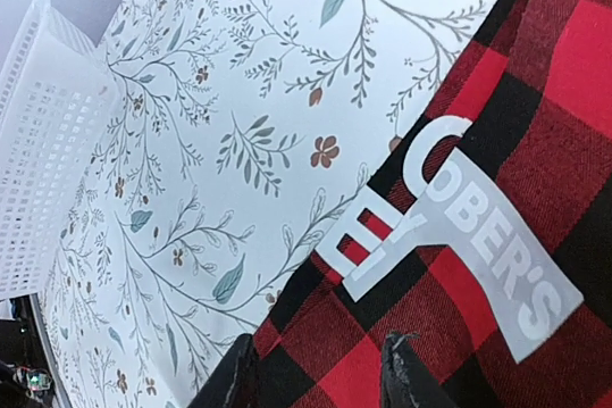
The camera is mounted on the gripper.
From the viewpoint of someone looking out from the camera, is the basket @ <55, 100> on their right or left?
left
If the basket @ <55, 100> were knocked straight sideways toward the closer of the photo's left and right edges, which edge would it head for, left or right?
left
